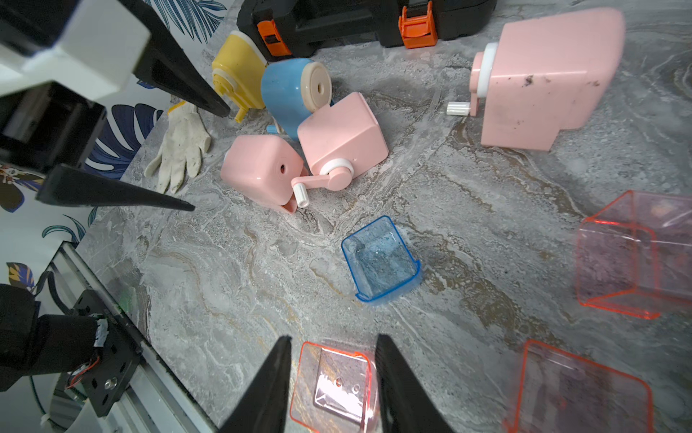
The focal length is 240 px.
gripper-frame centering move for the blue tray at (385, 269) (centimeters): 4 to the right and 5 down
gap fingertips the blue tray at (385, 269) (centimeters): 13
